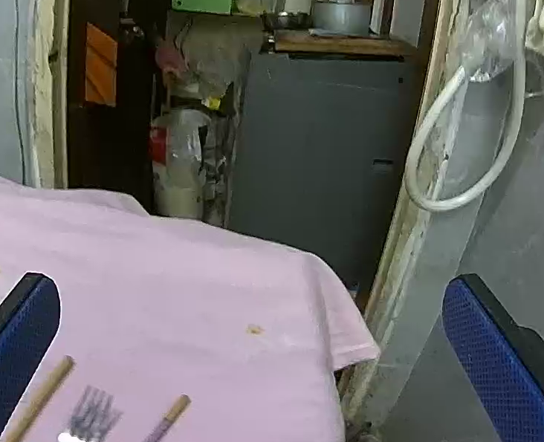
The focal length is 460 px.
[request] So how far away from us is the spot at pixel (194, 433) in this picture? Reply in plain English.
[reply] Close to 30.9 cm.
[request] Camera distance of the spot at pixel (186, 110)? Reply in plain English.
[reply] Somewhere near 180.6 cm.
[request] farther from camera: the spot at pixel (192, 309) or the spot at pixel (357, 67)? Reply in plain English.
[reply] Looks like the spot at pixel (357, 67).
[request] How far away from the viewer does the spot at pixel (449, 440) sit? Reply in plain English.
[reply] It's roughly 77.5 cm from the lens.
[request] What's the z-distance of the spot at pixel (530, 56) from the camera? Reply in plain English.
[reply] Somewhere near 55.7 cm.
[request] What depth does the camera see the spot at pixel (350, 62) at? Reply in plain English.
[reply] Roughly 107.0 cm.
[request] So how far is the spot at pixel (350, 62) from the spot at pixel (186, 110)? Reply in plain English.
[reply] Just about 91.8 cm.
